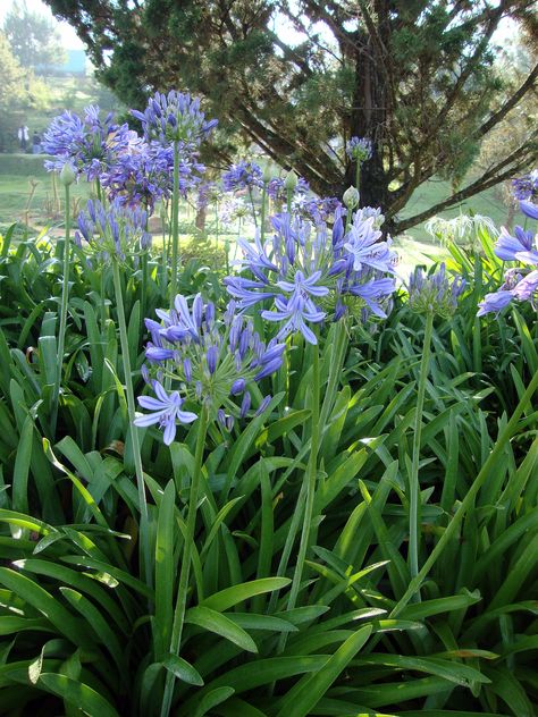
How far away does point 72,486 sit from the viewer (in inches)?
83.5

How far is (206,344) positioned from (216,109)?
7620 mm

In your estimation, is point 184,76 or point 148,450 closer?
point 148,450

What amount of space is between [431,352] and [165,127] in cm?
192

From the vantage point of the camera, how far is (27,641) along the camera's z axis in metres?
1.59

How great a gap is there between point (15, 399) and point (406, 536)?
1.36 m

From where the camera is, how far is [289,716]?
130cm

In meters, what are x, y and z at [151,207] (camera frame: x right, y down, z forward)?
(-0.58, -0.75, 3.08)

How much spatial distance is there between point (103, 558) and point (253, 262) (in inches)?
36.2

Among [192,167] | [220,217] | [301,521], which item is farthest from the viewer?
[220,217]

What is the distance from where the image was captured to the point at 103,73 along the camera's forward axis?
8969mm

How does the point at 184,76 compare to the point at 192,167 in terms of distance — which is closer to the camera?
the point at 192,167

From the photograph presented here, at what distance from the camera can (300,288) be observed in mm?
1195

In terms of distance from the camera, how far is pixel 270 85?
28.2ft

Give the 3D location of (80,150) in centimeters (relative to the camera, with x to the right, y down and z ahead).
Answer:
(-79, -87, 260)

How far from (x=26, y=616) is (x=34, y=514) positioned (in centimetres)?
52

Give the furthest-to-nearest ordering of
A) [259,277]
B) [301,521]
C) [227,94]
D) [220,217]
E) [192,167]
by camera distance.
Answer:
[227,94] > [220,217] > [192,167] > [301,521] > [259,277]

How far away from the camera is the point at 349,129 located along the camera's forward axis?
9.18 meters

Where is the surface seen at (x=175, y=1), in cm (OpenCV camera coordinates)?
(-120, -459, 801)

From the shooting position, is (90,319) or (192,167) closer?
(90,319)

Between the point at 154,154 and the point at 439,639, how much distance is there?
7.70 ft

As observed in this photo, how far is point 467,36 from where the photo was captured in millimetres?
7672

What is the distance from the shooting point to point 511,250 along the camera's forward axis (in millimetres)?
1163
